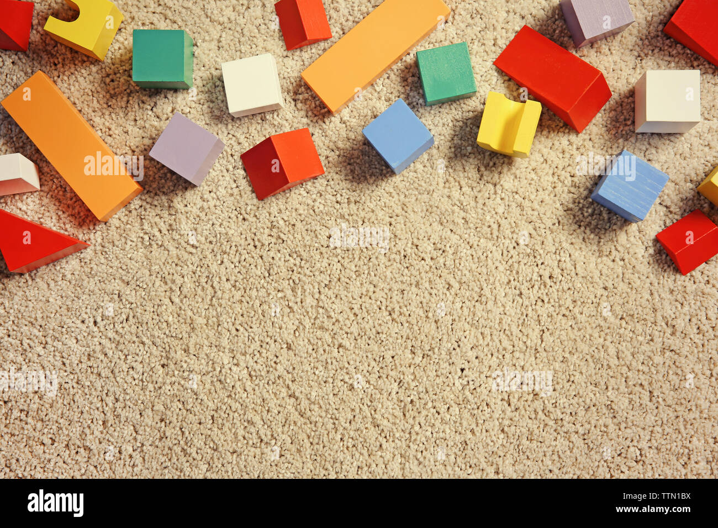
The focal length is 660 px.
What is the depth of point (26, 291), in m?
0.369
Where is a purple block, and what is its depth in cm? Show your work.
Pixel: (187, 148)
Edges: (162, 133), (212, 164)
Span in pixels = √((212 - 162)² + (164 - 133)²) = 59 px
Real span ≈ 3.2 cm
Depth = focal length × real span / span in pixels = 660 × 3.2 / 59 = 35.8 cm
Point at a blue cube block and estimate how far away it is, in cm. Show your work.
Pixel: (629, 186)
Edges: (595, 201), (664, 172)
Span in pixels = √((664 - 595)² + (201 - 172)²) = 75 px
Real span ≈ 4.1 cm
Depth = focal length × real span / span in pixels = 660 × 4.1 / 75 = 36.1 cm
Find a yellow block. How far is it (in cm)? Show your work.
Pixel: (508, 126)
Edges: (488, 149), (529, 100)
Span in pixels = √((529 - 488)² + (149 - 100)²) = 64 px
Real span ≈ 3.4 cm
Depth = focal length × real span / span in pixels = 660 × 3.4 / 64 = 35.1 cm
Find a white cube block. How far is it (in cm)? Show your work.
Pixel: (668, 100)
Edges: (635, 124), (700, 78)
Span in pixels = √((700 - 635)² + (124 - 78)²) = 80 px
Real span ≈ 4.3 cm
Depth = focal length × real span / span in pixels = 660 × 4.3 / 80 = 35.5 cm
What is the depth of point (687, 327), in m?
0.365
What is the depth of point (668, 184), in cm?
36.7
